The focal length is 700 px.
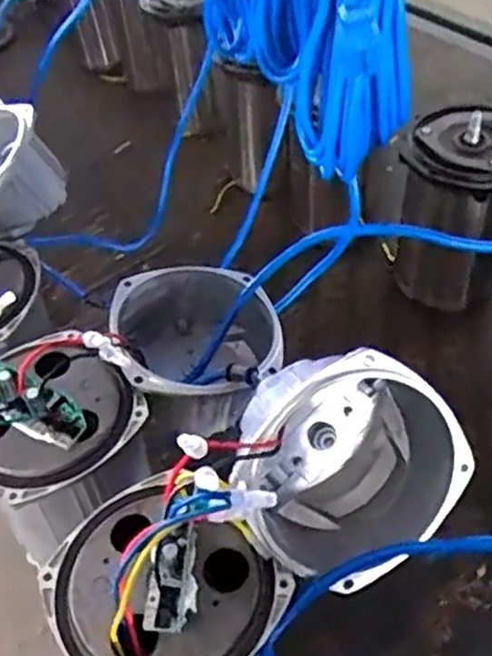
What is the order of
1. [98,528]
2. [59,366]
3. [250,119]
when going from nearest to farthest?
[98,528] < [59,366] < [250,119]

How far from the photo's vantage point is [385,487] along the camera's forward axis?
486 mm

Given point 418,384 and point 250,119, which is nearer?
point 418,384

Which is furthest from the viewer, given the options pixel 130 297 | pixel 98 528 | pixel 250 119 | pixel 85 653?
pixel 250 119

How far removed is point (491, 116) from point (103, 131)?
85.9 centimetres

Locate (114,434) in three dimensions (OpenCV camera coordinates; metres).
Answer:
(-0.092, 0.075, 0.490)

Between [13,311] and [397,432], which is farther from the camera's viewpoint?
[13,311]

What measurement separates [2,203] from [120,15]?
70.6 cm

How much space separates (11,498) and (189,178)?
729 mm

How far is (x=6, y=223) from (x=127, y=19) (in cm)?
70.9

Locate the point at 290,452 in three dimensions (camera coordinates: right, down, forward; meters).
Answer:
(0.030, 0.084, 0.476)

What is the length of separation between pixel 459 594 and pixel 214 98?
0.752m

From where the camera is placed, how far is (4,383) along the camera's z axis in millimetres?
486

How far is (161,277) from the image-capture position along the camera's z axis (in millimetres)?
591

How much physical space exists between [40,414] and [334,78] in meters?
0.326

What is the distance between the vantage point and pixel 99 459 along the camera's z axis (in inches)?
19.21

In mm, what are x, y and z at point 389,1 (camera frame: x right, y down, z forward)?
(97, -221, 482)

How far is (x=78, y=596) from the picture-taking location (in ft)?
1.343

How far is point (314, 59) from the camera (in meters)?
0.542

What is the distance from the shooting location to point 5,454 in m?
0.483

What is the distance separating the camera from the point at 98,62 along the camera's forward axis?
131.4cm

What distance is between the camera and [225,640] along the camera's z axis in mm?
389

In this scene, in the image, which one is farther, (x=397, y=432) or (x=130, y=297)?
(x=130, y=297)
